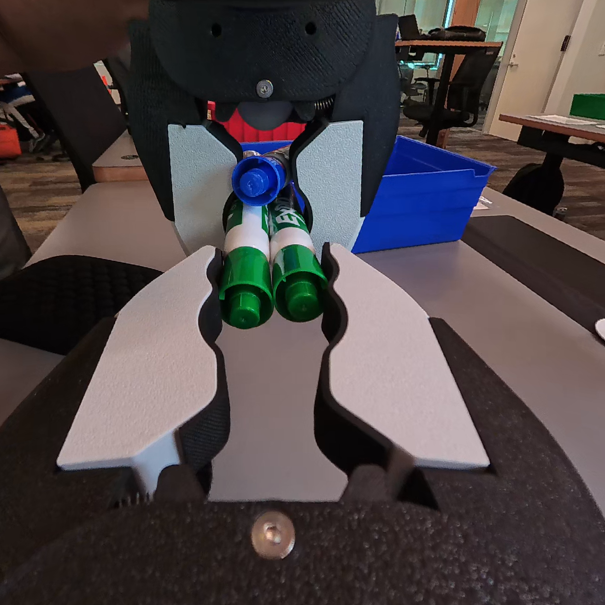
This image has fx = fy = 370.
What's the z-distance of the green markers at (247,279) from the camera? 10.8 centimeters.
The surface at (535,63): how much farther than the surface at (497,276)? 417.6 centimeters.
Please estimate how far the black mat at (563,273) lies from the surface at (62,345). 53.5 centimeters.
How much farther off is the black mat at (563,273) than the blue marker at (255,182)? 33.0 centimeters.
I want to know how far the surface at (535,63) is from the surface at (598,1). 81.2 centimeters.
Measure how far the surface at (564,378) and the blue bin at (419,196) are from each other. 23.6 centimeters.
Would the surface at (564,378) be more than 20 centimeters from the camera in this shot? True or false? True.
